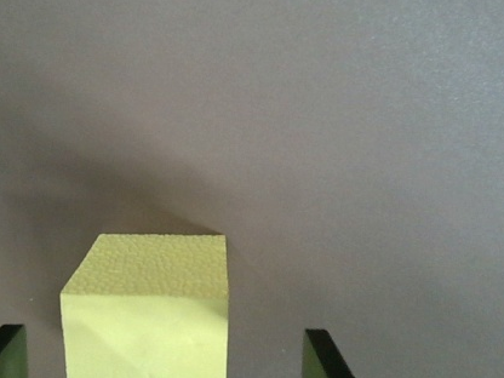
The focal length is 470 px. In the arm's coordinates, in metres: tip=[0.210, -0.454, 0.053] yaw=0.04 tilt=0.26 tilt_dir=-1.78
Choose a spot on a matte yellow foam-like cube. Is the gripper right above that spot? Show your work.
Matte yellow foam-like cube: at (144, 302)
Going straight down, the gripper lands at: (166, 347)
Gap right in the image ≈ -0.007 m
Gap up in the image ≈ 0.017 m
Image right, in the arm's axes = (cos(yaw), sin(yaw)) = (cos(0.04), sin(0.04)) = (0.999, 0.040)
Image up, in the arm's axes = (-sin(yaw), cos(yaw)) = (-0.040, 0.999)
Move = gap right * image right + gap up * image up = -0.007 * (0.999, 0.040) + 0.017 * (-0.040, 0.999) = (-0.008, 0.017) m
Goal = tip + move = (0.210, -0.454) + (-0.008, 0.017) = (0.202, -0.437) m
Length of the move = sqrt((-0.008)^2 + 0.017^2) = 0.019 m
Lined up (within 0.02 m)? 0.019 < 0.02, so yes
